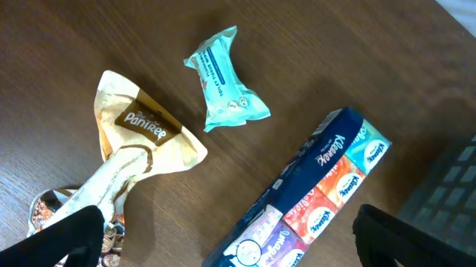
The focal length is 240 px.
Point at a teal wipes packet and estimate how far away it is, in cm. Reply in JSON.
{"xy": [225, 80], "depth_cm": 28.2}
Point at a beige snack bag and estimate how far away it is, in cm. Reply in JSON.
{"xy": [134, 144], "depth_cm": 26.2}
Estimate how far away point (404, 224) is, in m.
0.07
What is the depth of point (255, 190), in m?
0.33
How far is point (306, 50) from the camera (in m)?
0.36
